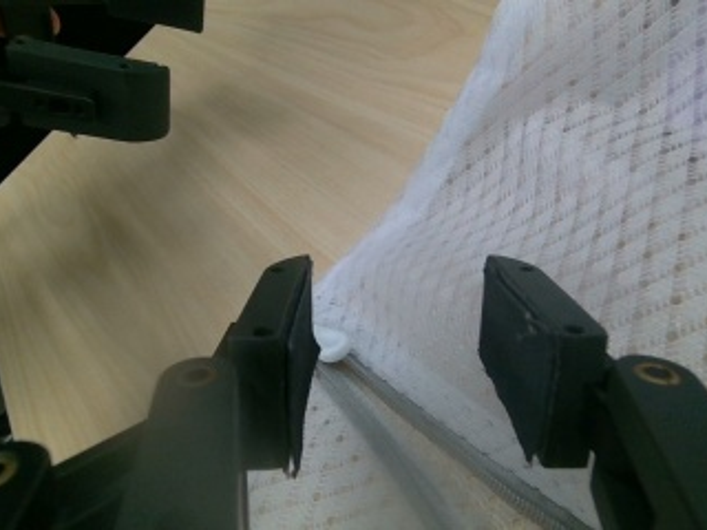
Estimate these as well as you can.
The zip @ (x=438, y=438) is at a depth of 126 millimetres.
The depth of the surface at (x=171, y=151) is 251 millimetres.
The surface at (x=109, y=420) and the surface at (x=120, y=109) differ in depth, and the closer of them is the surface at (x=120, y=109).
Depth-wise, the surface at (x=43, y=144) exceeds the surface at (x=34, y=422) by 129 millimetres.
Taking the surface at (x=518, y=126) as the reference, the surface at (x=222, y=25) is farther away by 148 millimetres.
